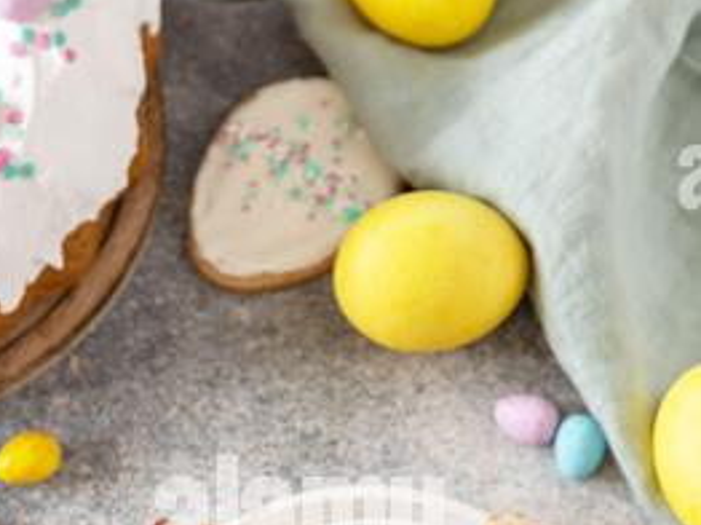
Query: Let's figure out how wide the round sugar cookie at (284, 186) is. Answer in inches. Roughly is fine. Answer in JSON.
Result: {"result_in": 3}
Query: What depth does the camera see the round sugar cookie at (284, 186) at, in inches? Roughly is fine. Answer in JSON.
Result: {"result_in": 34}
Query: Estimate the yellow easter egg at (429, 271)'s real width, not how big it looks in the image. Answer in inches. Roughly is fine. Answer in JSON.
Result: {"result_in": 2}
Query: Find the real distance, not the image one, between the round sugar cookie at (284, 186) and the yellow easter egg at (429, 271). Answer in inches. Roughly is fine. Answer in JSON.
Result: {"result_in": 3}
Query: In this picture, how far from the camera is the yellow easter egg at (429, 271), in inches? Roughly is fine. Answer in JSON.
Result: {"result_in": 32}
